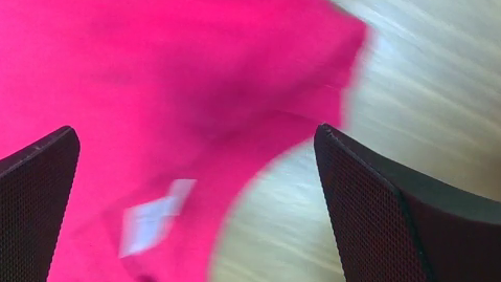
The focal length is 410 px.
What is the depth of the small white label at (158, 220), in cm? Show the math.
Actual size ≈ 2.0 cm
Endpoints: (148, 203), (167, 233)
Apparent size = √((167 - 148)² + (233 - 203)²) = 36 px
Depth = focal length × actual size / apparent size = 410 × 2.0 / 36 = 22.8 cm
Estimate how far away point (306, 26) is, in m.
0.181
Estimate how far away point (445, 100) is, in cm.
18.9
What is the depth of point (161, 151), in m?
0.208
